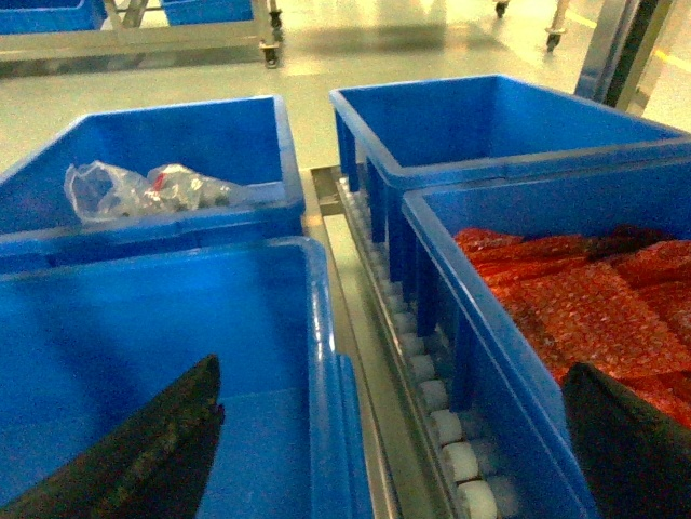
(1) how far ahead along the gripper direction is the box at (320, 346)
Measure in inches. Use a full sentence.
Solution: The along-axis distance from the fingertips to the box at (320, 346) works out to 4.4 in.
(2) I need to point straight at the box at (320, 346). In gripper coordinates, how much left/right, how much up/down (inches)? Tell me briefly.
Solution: Go 1.2 in to the left and 3.5 in down.
